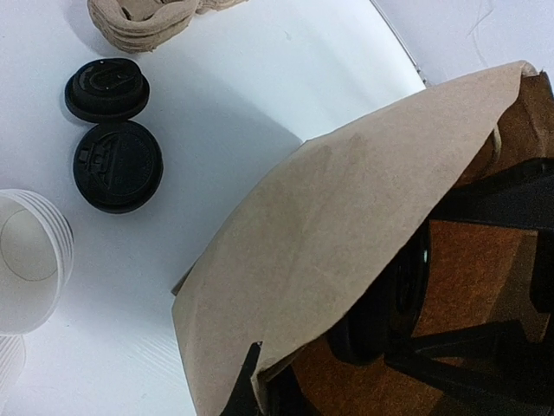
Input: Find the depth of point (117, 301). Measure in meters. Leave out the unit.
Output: 0.275
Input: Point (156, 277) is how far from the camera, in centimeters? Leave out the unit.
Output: 29.8
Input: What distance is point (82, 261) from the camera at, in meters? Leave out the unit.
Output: 0.259
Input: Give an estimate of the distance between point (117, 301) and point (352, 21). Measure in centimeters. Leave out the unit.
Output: 57.8
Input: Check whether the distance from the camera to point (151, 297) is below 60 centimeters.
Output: Yes.
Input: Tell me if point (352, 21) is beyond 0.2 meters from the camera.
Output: Yes.
